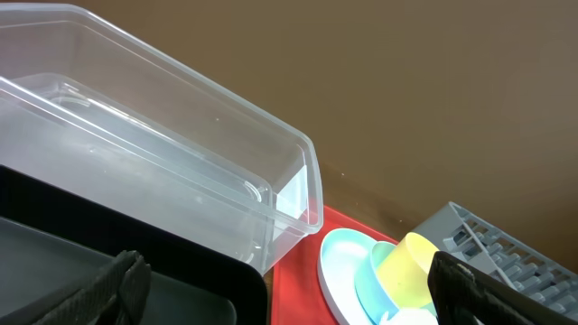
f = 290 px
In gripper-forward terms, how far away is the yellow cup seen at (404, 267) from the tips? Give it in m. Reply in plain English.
The forward distance from the fingertips along the tool axis to the yellow cup seen at (404, 267) is 0.165 m.

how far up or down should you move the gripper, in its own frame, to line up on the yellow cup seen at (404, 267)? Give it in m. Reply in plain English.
The TCP, moving up or down in the gripper's own frame to center on the yellow cup seen at (404, 267), needs to go 0.170 m down.

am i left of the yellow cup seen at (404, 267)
yes

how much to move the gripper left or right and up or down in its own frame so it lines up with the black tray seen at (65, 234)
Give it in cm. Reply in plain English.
To line the gripper up with the black tray seen at (65, 234) in its own frame, it should move 17.2 cm to the left and 7.6 cm down.

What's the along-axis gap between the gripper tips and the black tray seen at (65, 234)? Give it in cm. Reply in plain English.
Along where the gripper points, the separation between its tips and the black tray seen at (65, 234) is 10.6 cm.

